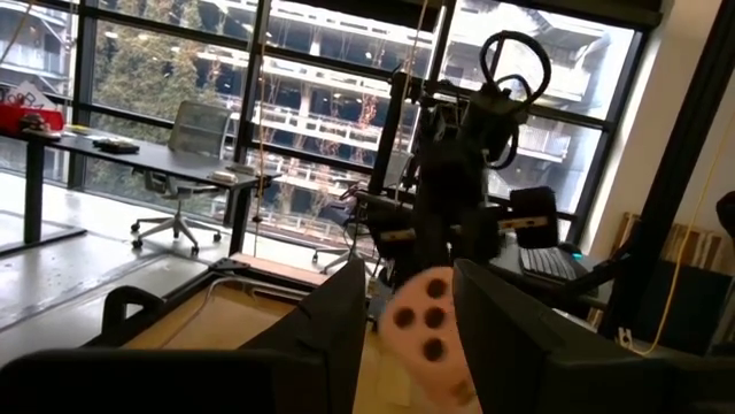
### Would you say the surface at x=284, y=182 lies more than 7m from where the camera is?
No

### Which is more close to camera, the surface at x=49, y=184 or the surface at x=654, y=211?
That's the surface at x=654, y=211.

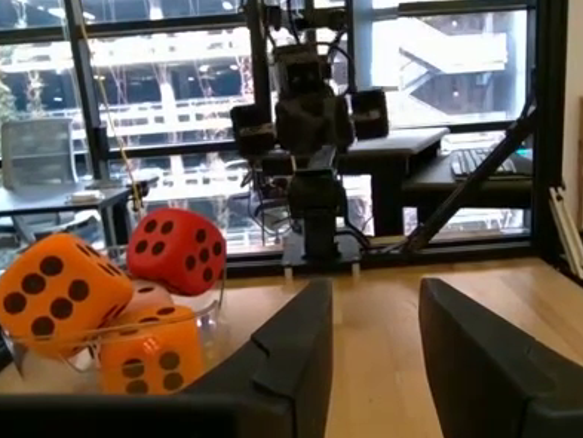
### Would you say the surface at x=66, y=94 lies more than 5m from where the camera is?
No

### Which is more close to camera, the surface at x=27, y=282 or the surface at x=109, y=33?
That's the surface at x=27, y=282.

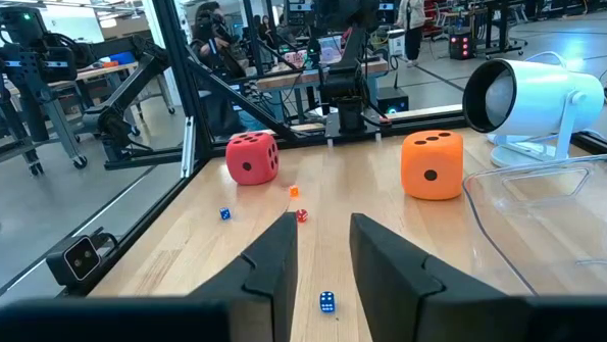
### Would you say the surface at x=64, y=275 lies more than 0.2m from where the camera is?
Yes

### Which is more close to camera, the surface at x=596, y=261 or the surface at x=17, y=240?
That's the surface at x=596, y=261.

